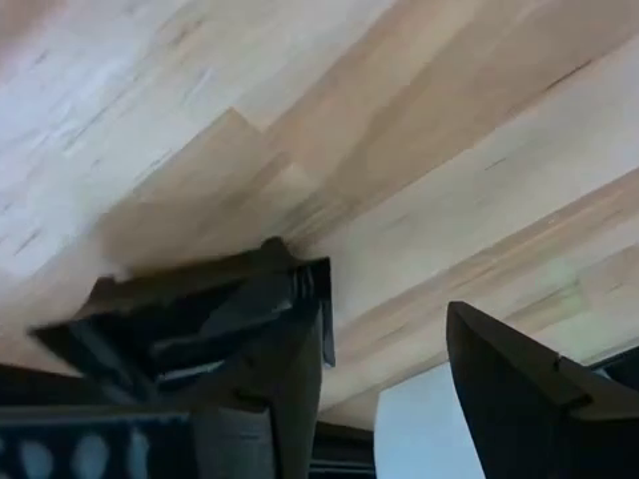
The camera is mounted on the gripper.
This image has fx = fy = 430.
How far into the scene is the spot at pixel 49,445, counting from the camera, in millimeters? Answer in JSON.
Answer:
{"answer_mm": 37}
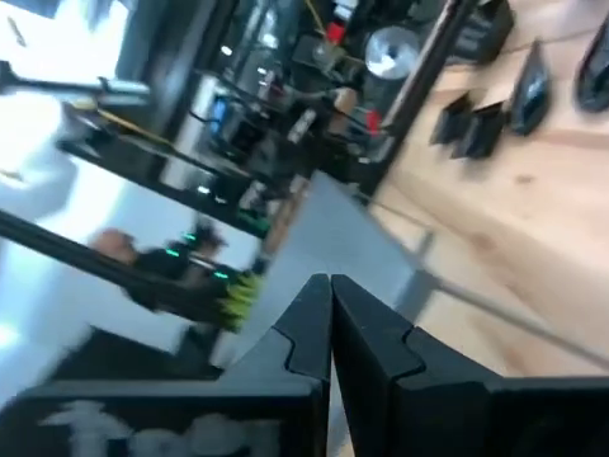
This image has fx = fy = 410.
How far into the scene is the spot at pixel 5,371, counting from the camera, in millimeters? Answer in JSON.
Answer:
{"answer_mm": 3520}
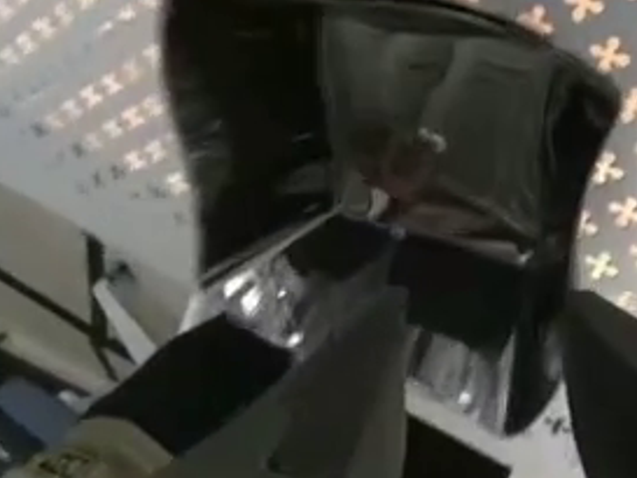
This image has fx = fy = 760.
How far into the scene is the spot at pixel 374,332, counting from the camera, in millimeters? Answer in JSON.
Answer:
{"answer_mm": 91}
